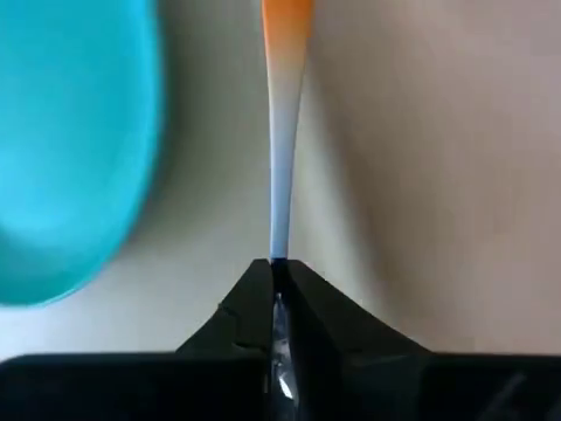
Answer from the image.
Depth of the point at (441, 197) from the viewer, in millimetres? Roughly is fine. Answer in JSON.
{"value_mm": 183}

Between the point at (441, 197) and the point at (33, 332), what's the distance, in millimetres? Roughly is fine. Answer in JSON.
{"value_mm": 296}

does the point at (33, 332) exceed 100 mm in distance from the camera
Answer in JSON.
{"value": true}

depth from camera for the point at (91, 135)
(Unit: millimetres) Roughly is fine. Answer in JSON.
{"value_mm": 208}

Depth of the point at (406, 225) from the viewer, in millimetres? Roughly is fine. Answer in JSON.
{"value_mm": 184}

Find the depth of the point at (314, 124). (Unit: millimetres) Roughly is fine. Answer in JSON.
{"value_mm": 184}

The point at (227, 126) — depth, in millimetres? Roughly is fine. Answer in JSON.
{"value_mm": 201}

